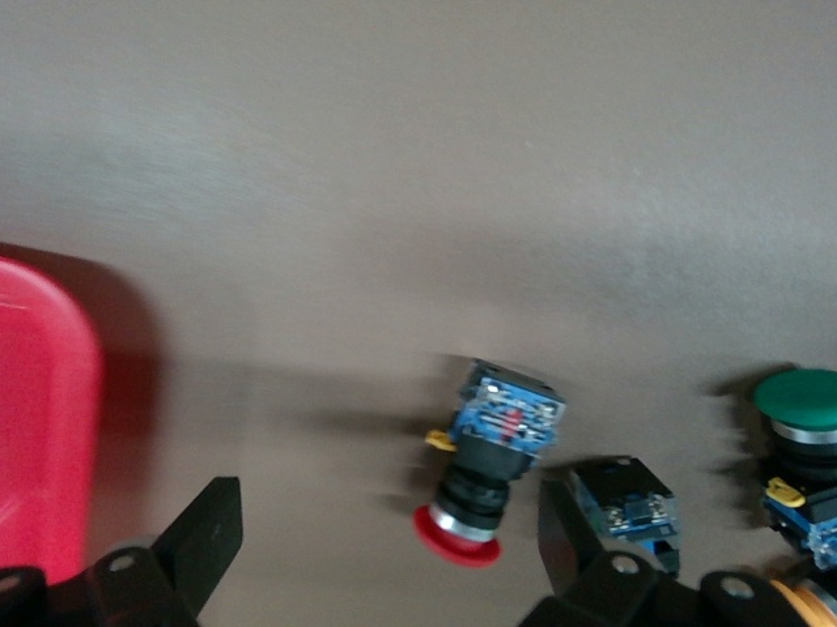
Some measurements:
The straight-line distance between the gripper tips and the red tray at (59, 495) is 129mm.
